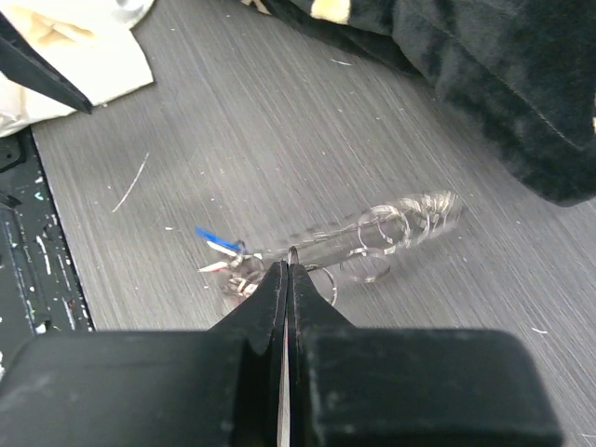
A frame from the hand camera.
(1) Identify whichever of the spot at x=494, y=273 and the spot at x=185, y=34 lies farther from the camera.
Solution: the spot at x=185, y=34
(2) Would you say the spot at x=41, y=101 sits under 8 inches away from the camera?
Solution: nope
(3) Can you tell how far the spot at x=337, y=293 is from the camera? Answer in inches. Roughly is fine.
Solution: approx. 14 inches
